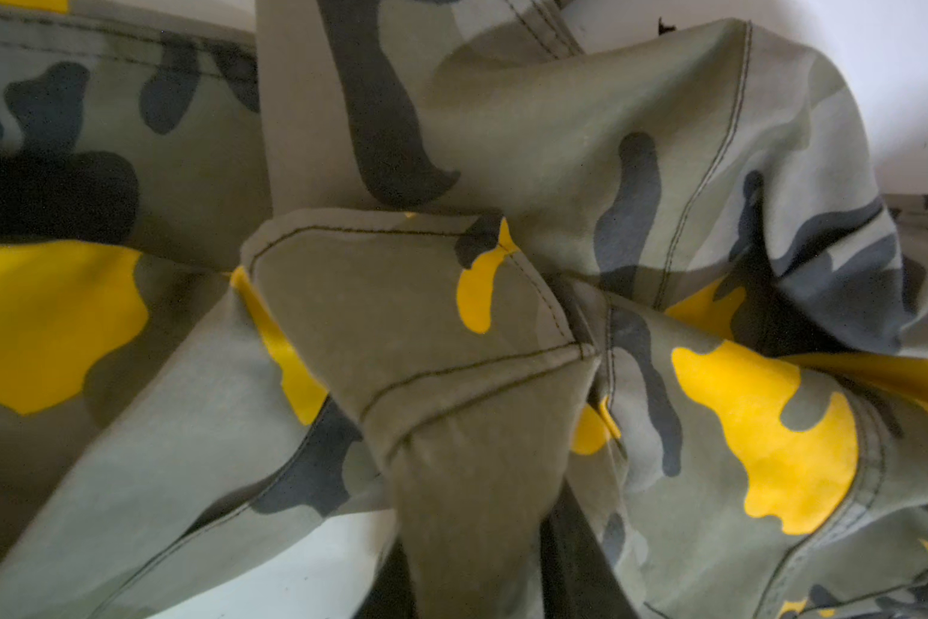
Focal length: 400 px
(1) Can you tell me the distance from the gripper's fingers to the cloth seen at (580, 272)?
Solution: 0.082 m
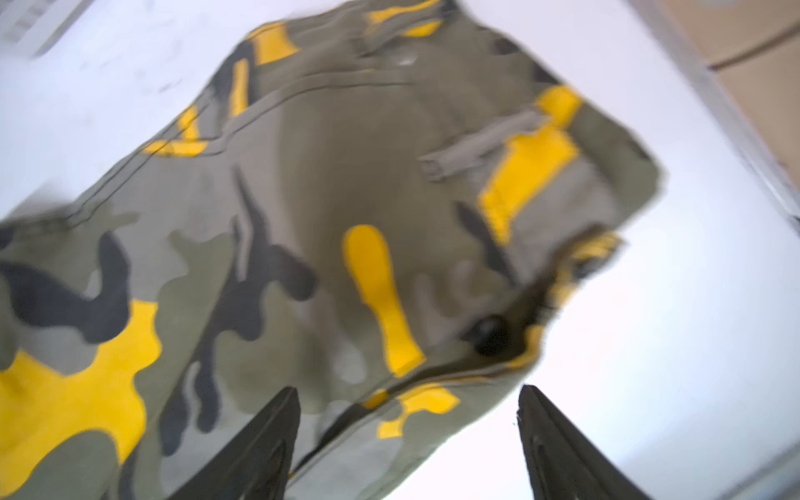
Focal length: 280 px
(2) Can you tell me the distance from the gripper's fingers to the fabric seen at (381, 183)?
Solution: 0.099 m
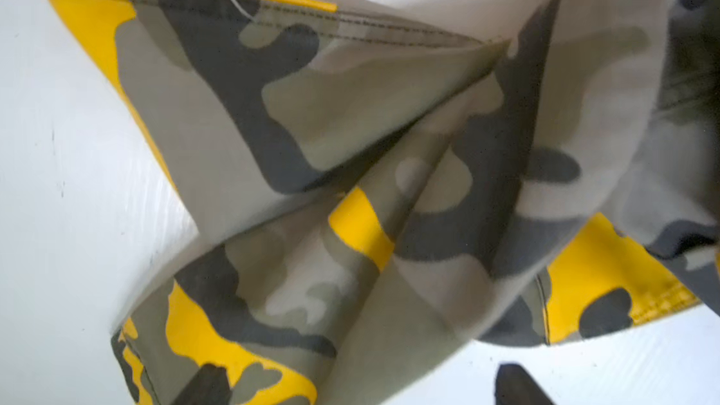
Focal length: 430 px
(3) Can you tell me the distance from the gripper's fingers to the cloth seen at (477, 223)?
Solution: 0.065 m
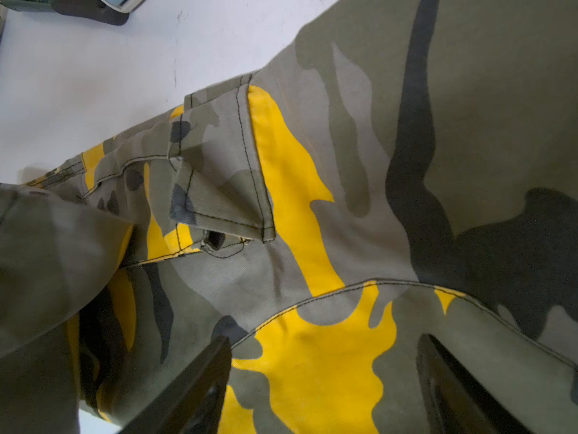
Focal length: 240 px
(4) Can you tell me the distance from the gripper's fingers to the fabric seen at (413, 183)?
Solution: 0.078 m
